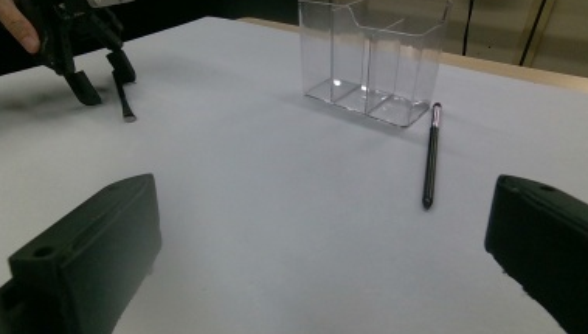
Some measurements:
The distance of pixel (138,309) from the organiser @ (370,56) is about 25.6 centimeters.
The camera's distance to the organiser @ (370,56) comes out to 29.3 centimeters.
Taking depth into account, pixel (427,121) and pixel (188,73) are 31.0 centimeters apart.
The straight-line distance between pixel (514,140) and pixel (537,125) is 4.0 centimeters.
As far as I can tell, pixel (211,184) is 26.7 centimeters from the camera.
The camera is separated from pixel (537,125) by 30.7 centimeters.
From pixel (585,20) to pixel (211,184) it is 144.1 centimeters.
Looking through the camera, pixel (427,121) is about 32.2 centimeters away.
